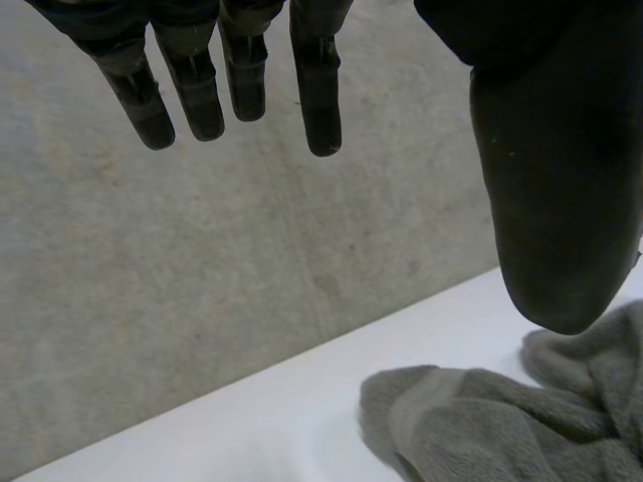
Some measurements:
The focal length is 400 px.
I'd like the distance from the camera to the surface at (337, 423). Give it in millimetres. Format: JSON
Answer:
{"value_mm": 472}
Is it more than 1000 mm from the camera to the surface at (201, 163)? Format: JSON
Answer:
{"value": false}
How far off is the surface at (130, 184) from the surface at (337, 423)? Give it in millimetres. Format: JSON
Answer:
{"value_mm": 460}
